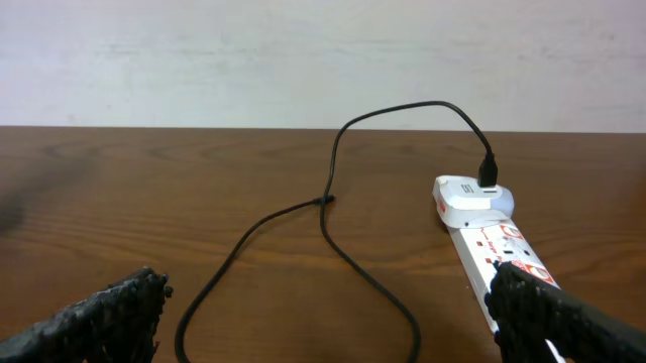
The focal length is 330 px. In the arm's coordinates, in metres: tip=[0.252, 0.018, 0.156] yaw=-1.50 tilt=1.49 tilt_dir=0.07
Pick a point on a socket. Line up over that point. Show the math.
Socket: at (494, 247)
Going straight down, the gripper lands: below the image
Gap right in the image ~ 0.153 m
Gap up in the image ~ 0.165 m
Image right, in the arm's axes = (cos(yaw), sin(yaw)) = (cos(-1.50), sin(-1.50)) = (0.071, -0.997)
Image up, in the arm's axes = (-sin(yaw), cos(yaw)) = (0.997, 0.071)
Move = gap right * image right + gap up * image up = 0.153 * (0.071, -0.997) + 0.165 * (0.997, 0.071) = (0.175, -0.141) m
New position = tip + move = (0.252, 0.018) + (0.175, -0.141) = (0.427, -0.123) m
Length of the move = sqrt(0.175**2 + (-0.141)**2) = 0.225 m
Lined up already (within 0.02 m)? 0.225 >= 0.02, so no
